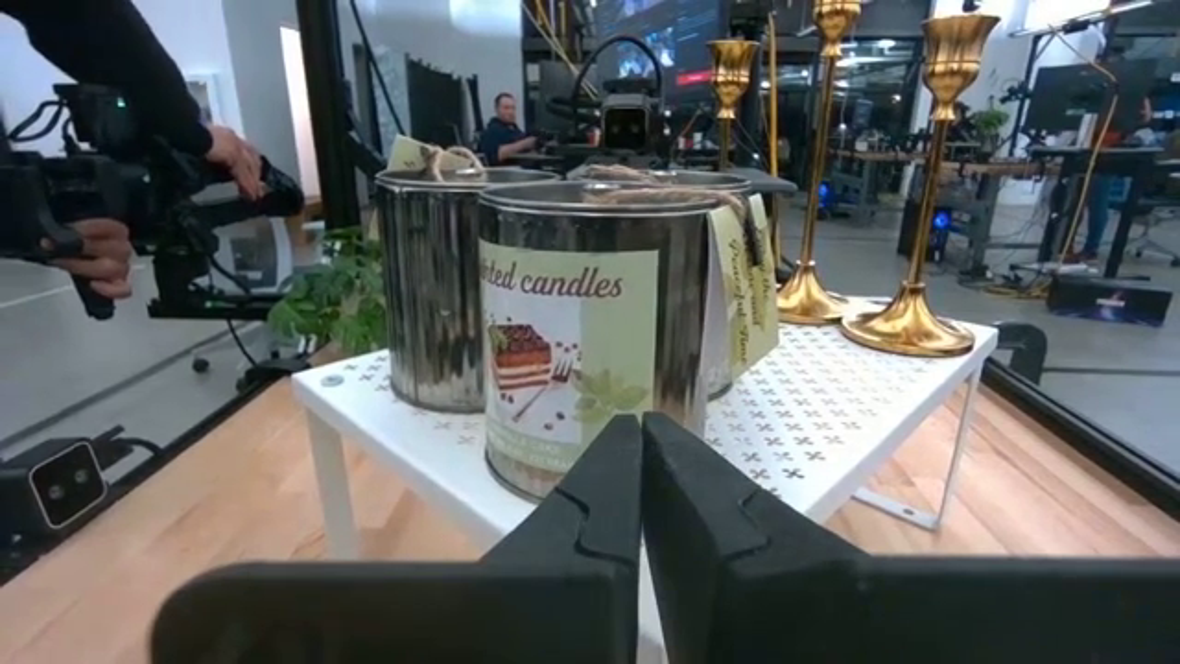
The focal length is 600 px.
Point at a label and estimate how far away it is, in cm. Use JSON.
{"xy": [572, 303], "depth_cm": 15.6}
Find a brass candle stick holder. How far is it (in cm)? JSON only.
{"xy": [904, 331], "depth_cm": 31.6}
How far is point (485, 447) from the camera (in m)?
0.213
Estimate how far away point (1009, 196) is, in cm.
444.1
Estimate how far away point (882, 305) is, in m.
0.383
